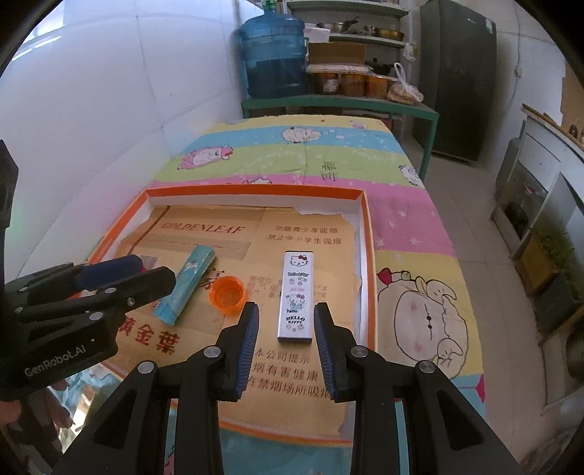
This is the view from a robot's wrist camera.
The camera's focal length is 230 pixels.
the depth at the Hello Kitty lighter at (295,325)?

0.155 m

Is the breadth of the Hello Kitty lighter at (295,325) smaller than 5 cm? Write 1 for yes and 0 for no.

1

